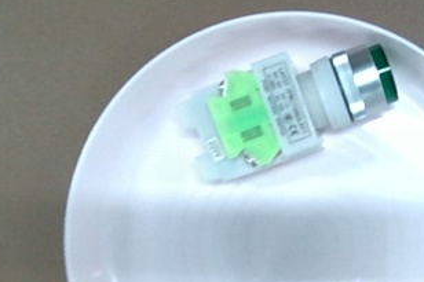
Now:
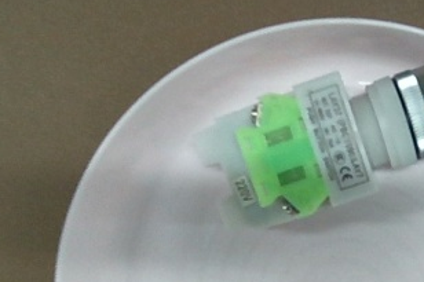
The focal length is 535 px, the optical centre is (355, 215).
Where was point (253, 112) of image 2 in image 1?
[221, 85]
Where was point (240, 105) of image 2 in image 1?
[210, 81]
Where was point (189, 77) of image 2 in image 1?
[170, 61]
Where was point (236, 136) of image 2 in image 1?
[208, 105]
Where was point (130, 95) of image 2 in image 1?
[122, 78]
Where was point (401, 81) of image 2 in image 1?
[335, 59]
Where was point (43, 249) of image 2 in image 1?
[53, 207]
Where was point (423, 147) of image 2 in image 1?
[354, 111]
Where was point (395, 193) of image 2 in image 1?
[339, 152]
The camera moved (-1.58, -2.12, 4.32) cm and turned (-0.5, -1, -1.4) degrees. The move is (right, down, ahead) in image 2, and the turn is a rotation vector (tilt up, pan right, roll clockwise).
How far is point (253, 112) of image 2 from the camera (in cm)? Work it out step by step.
Same point in image 1: (221, 85)
Lens distortion: small
With the camera's turn undone = (221, 85) rotated by (0.5, 1, 1.4) degrees = (234, 77)
Disparity in y = 77 - 112 = -35 px
Pixels from centre = 77 - 215 = -138 px
Depth = (focal length * move down - pixels from centre * move ahead) / disparity = (535 * (-2.12) - (-138) * 4.32) / (-35) = (-1134.2 - (-596.16)) / (-35) = -538.04 / (-35) = 15.4 cm
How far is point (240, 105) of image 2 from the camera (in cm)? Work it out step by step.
Same point in image 1: (210, 81)
Lens distortion: small
With the camera's turn undone = (210, 81) rotated by (0.5, 1, 1.4) degrees = (223, 73)
Disparity in y = 73 - 105 = -32 px
Pixels from centre = 73 - 215 = -142 px
Depth = (focal length * move down - pixels from centre * move ahead) / disparity = (535 * (-2.12) - (-142) * 4.32) / (-32) = (-1134.2 - (-613.44)) / (-32) = -520.76 / (-32) = 16.3 cm
